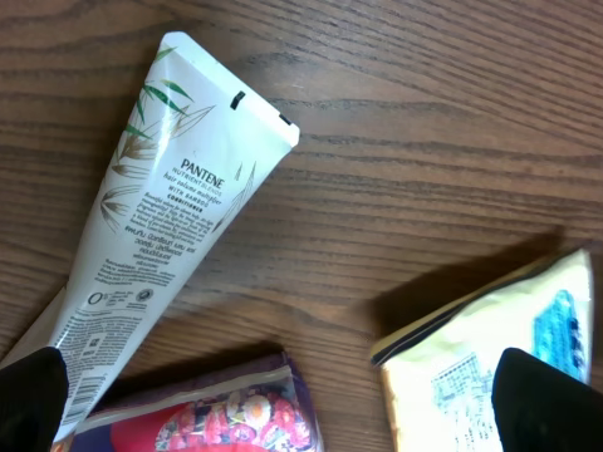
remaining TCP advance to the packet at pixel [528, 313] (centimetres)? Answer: Approx. 9.7 cm
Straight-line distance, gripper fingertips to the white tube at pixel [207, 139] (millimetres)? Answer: Approx. 102 mm
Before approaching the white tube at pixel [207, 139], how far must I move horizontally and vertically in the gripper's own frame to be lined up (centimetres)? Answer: 2.6 cm left, 3.1 cm up
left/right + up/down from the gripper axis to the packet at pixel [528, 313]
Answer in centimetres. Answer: 13.2 cm right, 5.9 cm down
